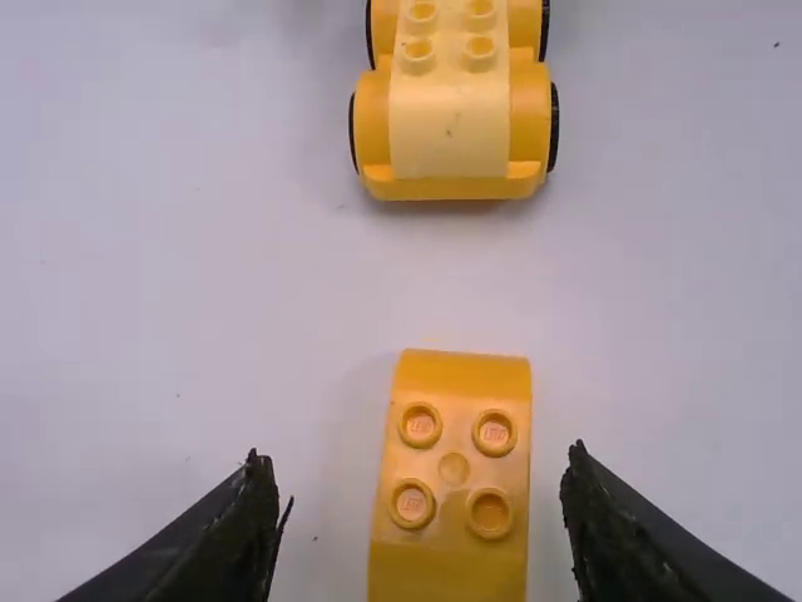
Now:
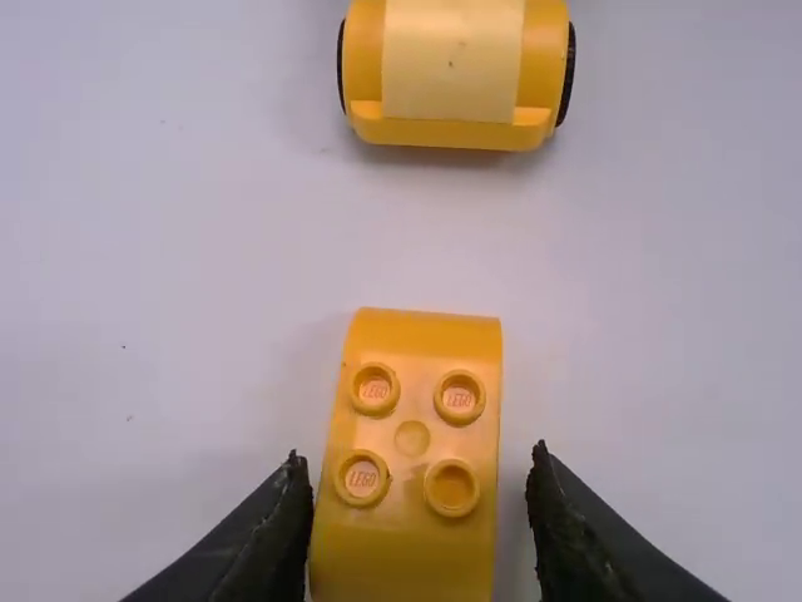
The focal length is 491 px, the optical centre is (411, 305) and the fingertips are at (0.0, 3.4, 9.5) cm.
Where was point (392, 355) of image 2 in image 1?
[435, 394]
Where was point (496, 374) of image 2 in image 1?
[527, 410]
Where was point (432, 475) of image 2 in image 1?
[472, 501]
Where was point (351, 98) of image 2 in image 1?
[363, 163]
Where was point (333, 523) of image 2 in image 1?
[386, 547]
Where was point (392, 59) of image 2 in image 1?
[398, 130]
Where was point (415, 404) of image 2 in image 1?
[456, 438]
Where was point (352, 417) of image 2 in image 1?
[401, 449]
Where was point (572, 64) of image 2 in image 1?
[556, 121]
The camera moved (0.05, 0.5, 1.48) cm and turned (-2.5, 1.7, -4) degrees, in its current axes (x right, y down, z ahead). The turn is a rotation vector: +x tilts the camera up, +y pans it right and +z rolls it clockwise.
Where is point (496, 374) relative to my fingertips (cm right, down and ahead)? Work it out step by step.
In image 1: (527, 410)
Lens distortion: too large to triangulate
Depth by eye ≈ 9.2 cm
Right of the camera = (x - centre x) · depth / focal length = (496 - 411) · 9.2 / 491 = 1.6 cm
Down from the camera = (y - centre y) · depth / focal length = (374 - 305) · 9.2 / 491 = 1.3 cm
From the fingertips = (right, down, depth) - fingertips = (1.6, 1.3, 9.2) - (0.0, 3.4, 9.5) = (1.6, -2.1, -0.3) cm
Between the fingers? no
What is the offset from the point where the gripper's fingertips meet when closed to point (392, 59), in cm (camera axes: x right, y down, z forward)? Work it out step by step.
In image 1: (398, 130)
Lens distortion: small
Without the rotation = (398, 130) rotated by (2.5, -1.7, 4) degrees = (396, 104)
Parallax in y = 104 - 59 = 45 px
Pixels from centre = 104 - 305 = -201 px
Depth = (focal length · move down - pixels from centre · move ahead) / parallax = (491 · 0.5 - (-201) · 1.48) / 45 = (245.5 - (-297.48)) / 45 = 542.98 / 45 = 12.1 cm
Right of the camera = (x - centre x) · depth / focal length = (392 - 411) · 12.1 / 491 = -0.5 cm
Down from the camera = (y - centre y) · depth / focal length = (59 - 305) · 12.1 / 491 = -6.1 cm
From the fingertips = (right, down, depth) - fingertips = (-0.5, -6.1, 12.1) - (0.0, 3.4, 9.5) = (-0.5, -9.5, 2.6) cm
Between the fingers? no
